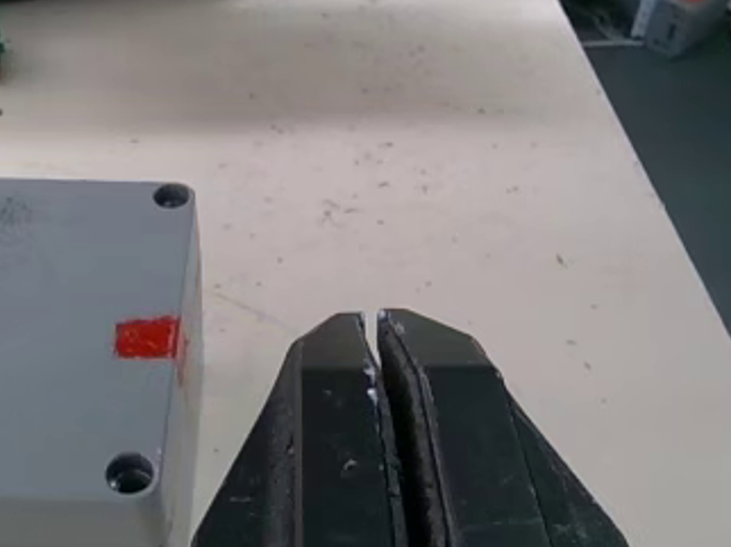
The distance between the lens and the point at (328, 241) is 253 mm.
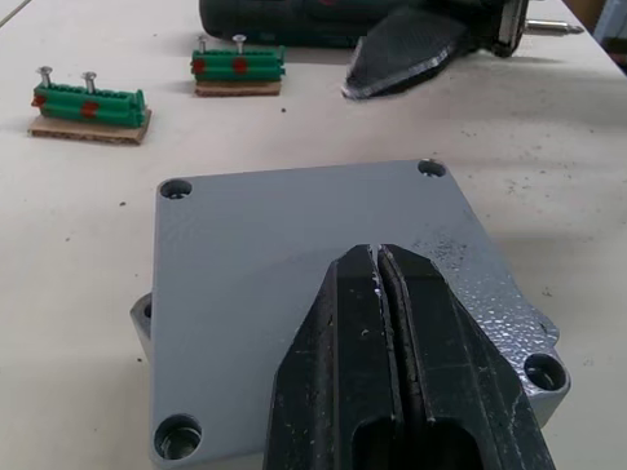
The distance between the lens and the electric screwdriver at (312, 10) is 278 mm.
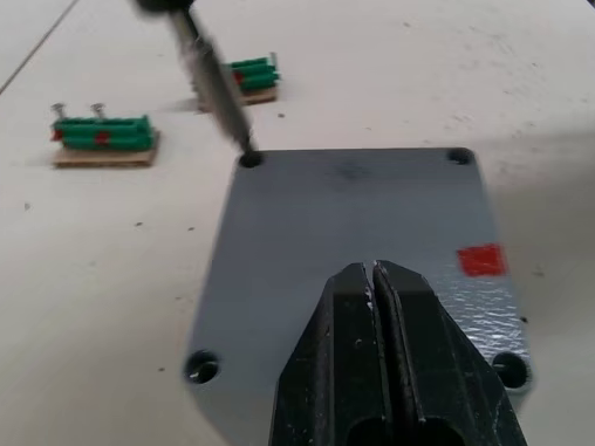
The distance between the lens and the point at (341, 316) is 74 mm.
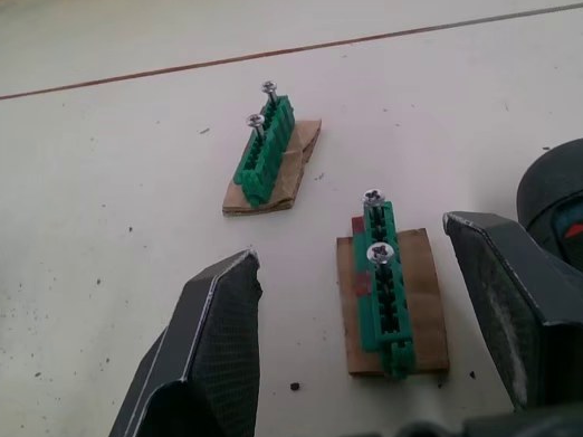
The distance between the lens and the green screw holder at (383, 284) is 102 mm.
